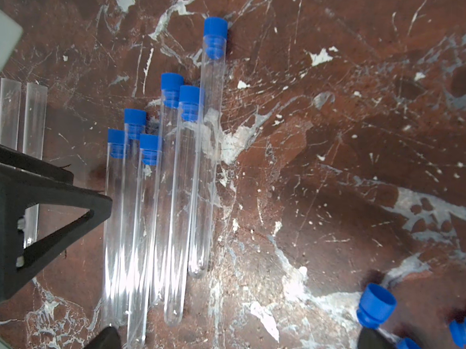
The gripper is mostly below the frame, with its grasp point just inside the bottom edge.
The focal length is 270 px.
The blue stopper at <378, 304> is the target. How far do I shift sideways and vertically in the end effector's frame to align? It's 7.3 cm to the right and 2.7 cm down in the gripper's frame.
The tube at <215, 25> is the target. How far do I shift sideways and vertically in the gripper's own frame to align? The in-plane displacement from the gripper axis to the tube at <215, 25> amounts to 1.5 cm to the left and 9.5 cm up.
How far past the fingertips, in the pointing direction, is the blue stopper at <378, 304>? 3.8 cm along the approach axis.
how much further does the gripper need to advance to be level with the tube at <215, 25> 12.9 cm along the approach axis.
